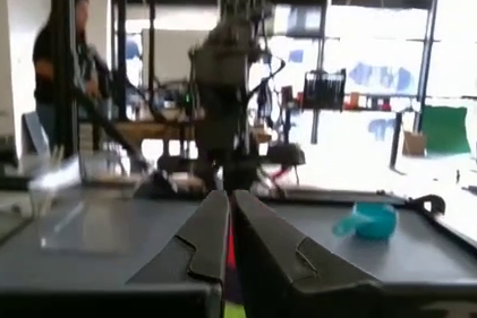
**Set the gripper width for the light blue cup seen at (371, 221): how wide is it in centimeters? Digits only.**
6.1

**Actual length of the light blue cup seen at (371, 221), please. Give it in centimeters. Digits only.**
9.1

